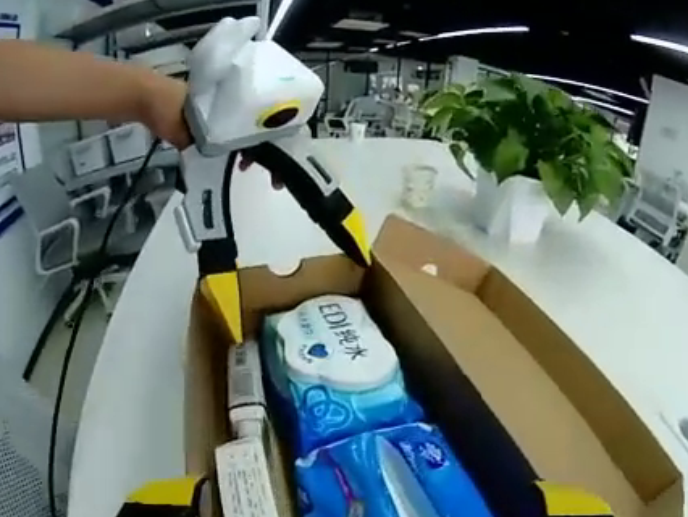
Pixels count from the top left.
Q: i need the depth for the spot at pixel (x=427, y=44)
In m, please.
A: The estimated depth of the spot at pixel (x=427, y=44) from the camera is 5.589 m.
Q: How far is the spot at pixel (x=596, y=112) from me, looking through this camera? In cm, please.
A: The estimated depth of the spot at pixel (x=596, y=112) from the camera is 41.0 cm.
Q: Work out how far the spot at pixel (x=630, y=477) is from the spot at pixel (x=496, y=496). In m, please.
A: A string stretched from the spot at pixel (x=630, y=477) to the spot at pixel (x=496, y=496) would measure 0.151 m.
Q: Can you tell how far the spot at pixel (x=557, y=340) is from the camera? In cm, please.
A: Along the camera's viewing axis, the spot at pixel (x=557, y=340) is 26.3 cm out.
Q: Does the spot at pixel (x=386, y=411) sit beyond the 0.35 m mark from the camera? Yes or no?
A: no
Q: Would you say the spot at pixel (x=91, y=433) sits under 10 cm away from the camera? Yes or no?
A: no
